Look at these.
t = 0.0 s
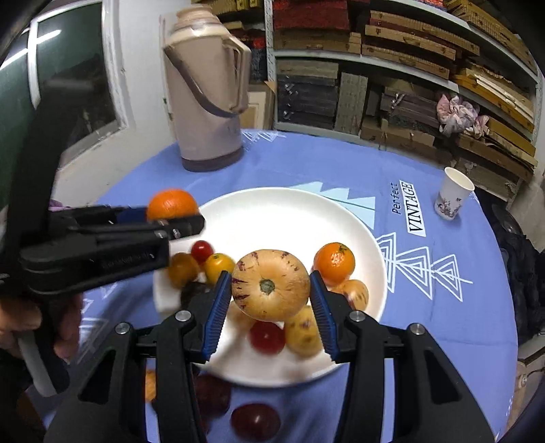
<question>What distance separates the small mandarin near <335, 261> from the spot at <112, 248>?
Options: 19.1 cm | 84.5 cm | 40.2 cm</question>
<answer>19.1 cm</answer>
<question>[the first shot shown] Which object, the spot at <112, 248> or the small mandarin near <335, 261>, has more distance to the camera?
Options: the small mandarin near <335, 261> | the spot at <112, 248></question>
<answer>the small mandarin near <335, 261></answer>
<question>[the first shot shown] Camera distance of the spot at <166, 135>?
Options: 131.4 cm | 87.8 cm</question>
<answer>131.4 cm</answer>
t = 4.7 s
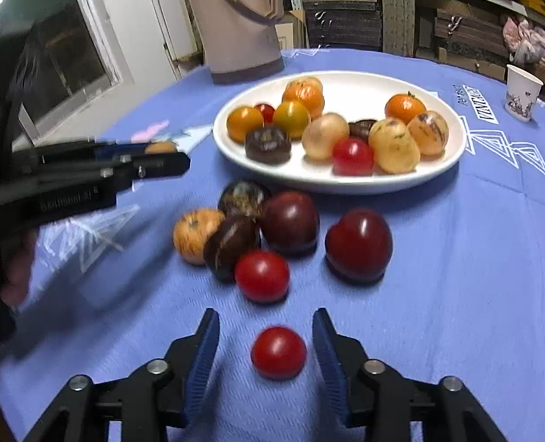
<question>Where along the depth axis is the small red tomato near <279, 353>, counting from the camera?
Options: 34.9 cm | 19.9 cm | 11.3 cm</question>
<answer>11.3 cm</answer>
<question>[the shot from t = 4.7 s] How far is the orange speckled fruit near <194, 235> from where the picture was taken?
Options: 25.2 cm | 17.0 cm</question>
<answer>17.0 cm</answer>
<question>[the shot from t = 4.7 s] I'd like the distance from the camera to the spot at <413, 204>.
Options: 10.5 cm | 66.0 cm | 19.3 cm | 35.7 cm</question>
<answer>19.3 cm</answer>
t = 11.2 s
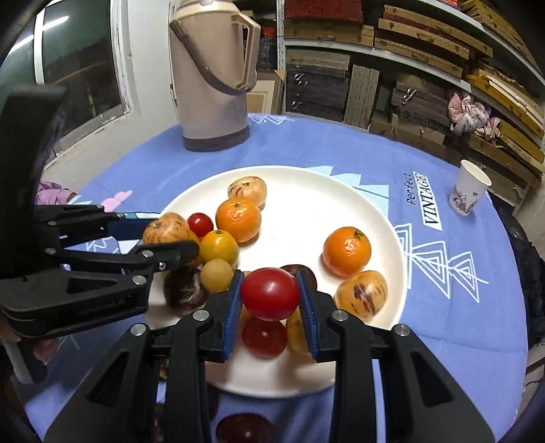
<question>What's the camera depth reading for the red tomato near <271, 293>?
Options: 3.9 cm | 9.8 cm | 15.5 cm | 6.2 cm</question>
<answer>9.8 cm</answer>
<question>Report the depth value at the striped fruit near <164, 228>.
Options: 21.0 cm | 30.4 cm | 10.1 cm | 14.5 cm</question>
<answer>14.5 cm</answer>
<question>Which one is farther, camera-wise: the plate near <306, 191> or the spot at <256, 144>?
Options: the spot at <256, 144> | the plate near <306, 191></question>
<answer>the spot at <256, 144></answer>
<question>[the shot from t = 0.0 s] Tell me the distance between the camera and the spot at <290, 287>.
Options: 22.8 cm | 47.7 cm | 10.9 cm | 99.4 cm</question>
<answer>10.9 cm</answer>
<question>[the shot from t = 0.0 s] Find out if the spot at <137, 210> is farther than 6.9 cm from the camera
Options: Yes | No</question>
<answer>Yes</answer>
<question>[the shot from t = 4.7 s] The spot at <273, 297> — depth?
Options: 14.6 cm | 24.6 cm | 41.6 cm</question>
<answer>14.6 cm</answer>
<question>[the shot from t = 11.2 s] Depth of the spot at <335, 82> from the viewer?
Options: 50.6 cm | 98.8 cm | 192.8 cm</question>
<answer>98.8 cm</answer>
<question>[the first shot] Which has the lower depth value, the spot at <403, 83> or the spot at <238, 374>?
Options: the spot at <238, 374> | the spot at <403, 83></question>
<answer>the spot at <238, 374></answer>
